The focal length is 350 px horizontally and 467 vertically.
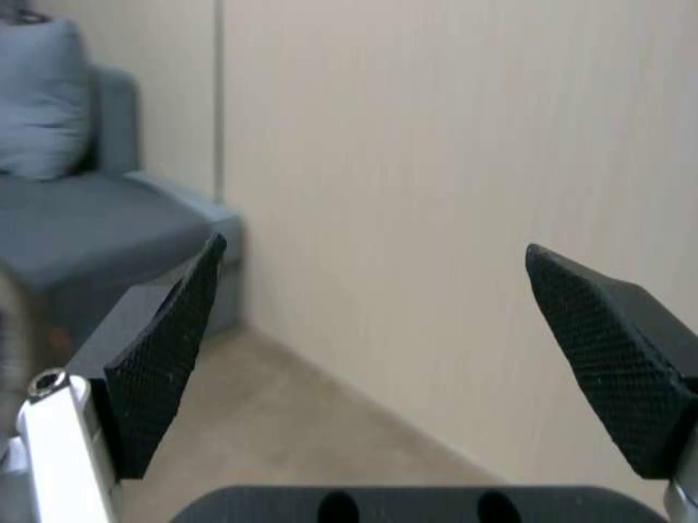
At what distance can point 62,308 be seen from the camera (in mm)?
685

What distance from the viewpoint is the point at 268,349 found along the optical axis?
3.548 ft

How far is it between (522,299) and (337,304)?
1.489ft

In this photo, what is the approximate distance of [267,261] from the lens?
1068 millimetres

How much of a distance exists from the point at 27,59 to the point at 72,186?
32.4 cm

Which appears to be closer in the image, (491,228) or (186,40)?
(491,228)

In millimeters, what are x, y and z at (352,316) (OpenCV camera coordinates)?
(2, 104, 941)

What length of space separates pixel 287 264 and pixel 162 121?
627 mm

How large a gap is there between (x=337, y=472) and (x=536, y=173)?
0.607 m

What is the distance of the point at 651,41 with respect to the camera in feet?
1.837

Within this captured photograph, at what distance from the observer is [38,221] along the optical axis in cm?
81.6

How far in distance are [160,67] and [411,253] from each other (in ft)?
3.212

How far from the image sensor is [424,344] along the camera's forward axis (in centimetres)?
84.7

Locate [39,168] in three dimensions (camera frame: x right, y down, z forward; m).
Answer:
(-0.939, -0.215, 1.062)

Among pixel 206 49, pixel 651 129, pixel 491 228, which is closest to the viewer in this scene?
pixel 651 129

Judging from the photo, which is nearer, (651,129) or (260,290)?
(651,129)

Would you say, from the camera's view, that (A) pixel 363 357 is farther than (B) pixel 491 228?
Yes

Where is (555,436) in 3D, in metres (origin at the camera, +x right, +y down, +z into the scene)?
(0.413, 0.265, 0.727)

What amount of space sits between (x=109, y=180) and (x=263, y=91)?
584mm

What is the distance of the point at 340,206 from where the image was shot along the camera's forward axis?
0.905m

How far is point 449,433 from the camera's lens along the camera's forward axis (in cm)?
84.8

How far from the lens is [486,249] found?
29.09 inches

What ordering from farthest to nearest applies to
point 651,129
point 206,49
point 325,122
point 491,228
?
point 206,49
point 325,122
point 491,228
point 651,129
